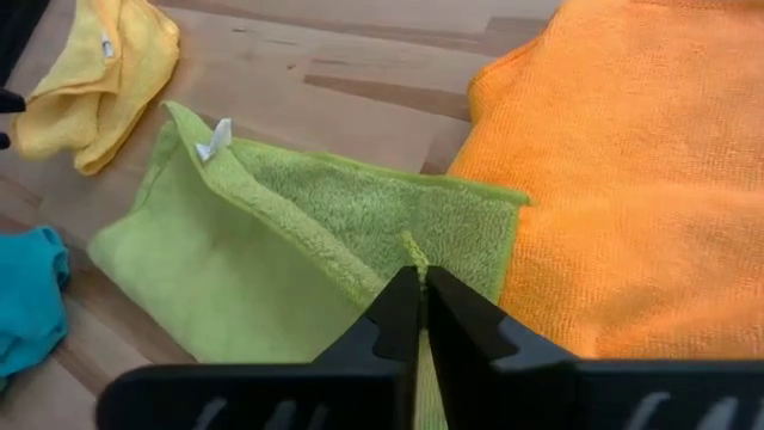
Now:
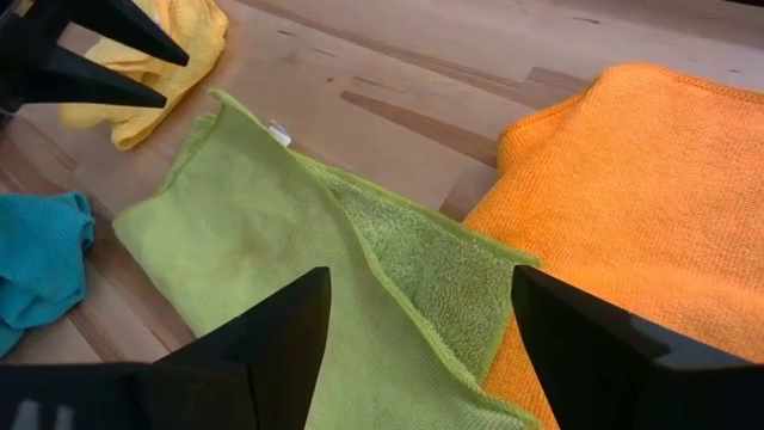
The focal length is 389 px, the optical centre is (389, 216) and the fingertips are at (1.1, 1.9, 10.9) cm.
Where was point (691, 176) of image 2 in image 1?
[665, 91]
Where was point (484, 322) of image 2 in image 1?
[482, 268]
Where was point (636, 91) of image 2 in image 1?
[596, 17]
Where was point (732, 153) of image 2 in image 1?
[701, 61]
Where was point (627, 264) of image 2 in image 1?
[617, 188]
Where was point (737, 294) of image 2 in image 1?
[731, 195]
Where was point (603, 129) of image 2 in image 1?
[570, 59]
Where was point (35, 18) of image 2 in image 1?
out of view
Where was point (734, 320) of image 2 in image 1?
[733, 220]
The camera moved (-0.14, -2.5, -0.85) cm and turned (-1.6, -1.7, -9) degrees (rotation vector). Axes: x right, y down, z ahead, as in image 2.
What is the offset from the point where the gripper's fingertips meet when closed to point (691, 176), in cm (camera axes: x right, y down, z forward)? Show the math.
In image 1: (665, 91)
Lens distortion: small
Without the rotation = (665, 91) rotated by (1.6, 1.7, 9) degrees = (703, 123)
Parallax in y = 123 - 176 = -53 px
Pixels from centre = 123 - 216 = -93 px
Depth = (focal length * move down - pixels from centre * move ahead) / parallax = (389 * (-2.5) - (-93) * (-0.85)) / (-53) = (-972.5 - 79.05) / (-53) = -1051.55 / (-53) = 19.8 cm
Right of the camera ≈ 15.6 cm
Down from the camera ≈ -2.1 cm
Offset = (right, down, depth) - fingertips = (15.6, -2.1, 19.8) - (1.1, 1.9, 10.9) = (14.5, -4.0, 8.9) cm
Is that point where the fingertips would close? no
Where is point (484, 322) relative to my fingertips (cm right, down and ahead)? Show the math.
In image 1: (482, 268)
Lens distortion: small
Without the rotation = (482, 268) rotated by (1.6, 1.7, 9) degrees = (485, 272)
Parallax in y = 272 - 322 = -50 px
Pixels from centre = 272 - 216 = 56 px
Depth = (focal length * move down - pixels from centre * move ahead) / parallax = (389 * (-2.5) - 56 * (-0.85)) / (-50) = (-972.5 - (-47.6)) / (-50) = -924.9 / (-50) = 18.5 cm
Right of the camera = (x - centre x) * depth / focal length = (484 - 389) * 18.5 / 389 = 4.5 cm
Down from the camera = (y - centre y) * depth / focal length = (322 - 216) * 18.5 / 389 = 5.0 cm
Offset = (right, down, depth) - fingertips = (4.5, 5.0, 18.5) - (1.1, 1.9, 10.9) = (3.4, 3.1, 7.6) cm
Is that point where the fingertips would close? no
